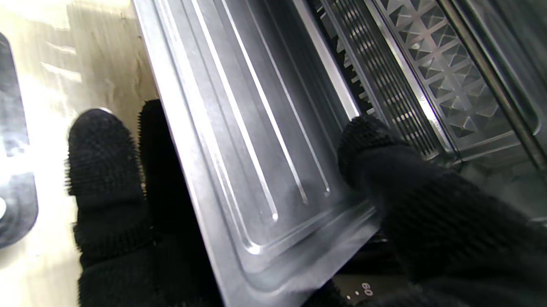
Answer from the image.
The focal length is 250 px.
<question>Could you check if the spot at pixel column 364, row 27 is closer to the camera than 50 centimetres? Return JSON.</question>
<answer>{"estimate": true}</answer>
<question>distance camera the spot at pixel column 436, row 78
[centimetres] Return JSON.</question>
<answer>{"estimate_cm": 22.7}</answer>
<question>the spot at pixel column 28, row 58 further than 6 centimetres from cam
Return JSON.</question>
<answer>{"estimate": true}</answer>
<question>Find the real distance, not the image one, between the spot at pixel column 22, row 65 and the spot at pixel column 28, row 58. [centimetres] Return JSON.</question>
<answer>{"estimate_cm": 0.5}</answer>
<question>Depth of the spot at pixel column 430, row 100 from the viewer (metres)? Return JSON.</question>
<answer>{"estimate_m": 0.234}</answer>
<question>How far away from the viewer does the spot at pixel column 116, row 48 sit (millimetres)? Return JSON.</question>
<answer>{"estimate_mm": 161}</answer>
